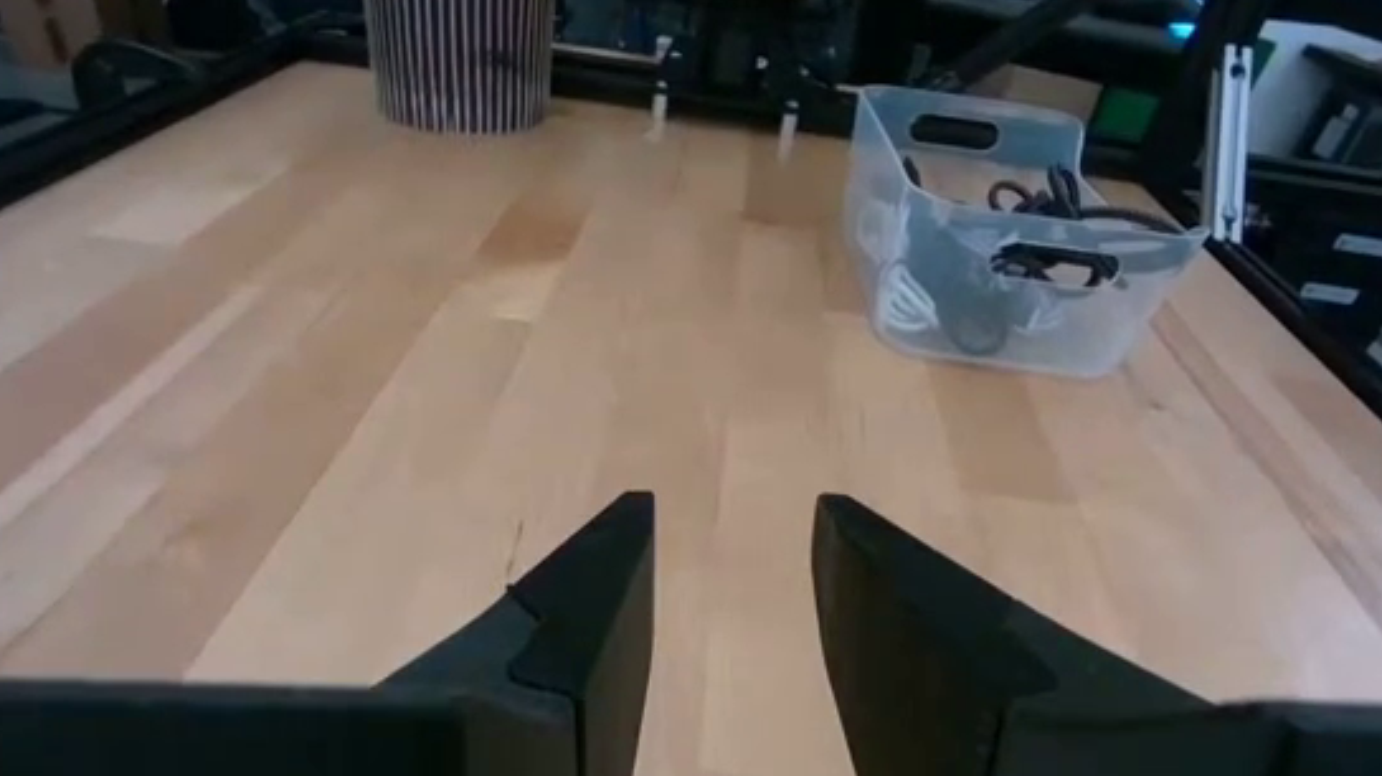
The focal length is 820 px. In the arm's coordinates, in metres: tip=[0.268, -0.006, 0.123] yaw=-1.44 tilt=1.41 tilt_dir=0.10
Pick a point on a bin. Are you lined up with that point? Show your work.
Bin: pixel (954, 320)
Where the gripper would land if lowered vertically: below the image
Gap right in the image ≈ 0.145 m
Gap up in the image ≈ 0.276 m
Image right, in the arm's axes = (cos(yaw), sin(yaw)) = (cos(-1.44), sin(-1.44)) = (0.130, -0.991)
Image up, in the arm's axes = (-sin(yaw), cos(yaw)) = (0.991, 0.130)
Move = gap right · image right + gap up · image up = 0.145 · (0.130, -0.991) + 0.276 · (0.991, 0.130) = (0.292, -0.108) m
New position = tip + move = (0.268, -0.006) + (0.292, -0.108) = (0.560, -0.114) m
Distance to move = √(0.292² + (-0.108)²) = 0.311 m
Lined up (within 0.02 m)? 0.311 ≥ 0.02, so no
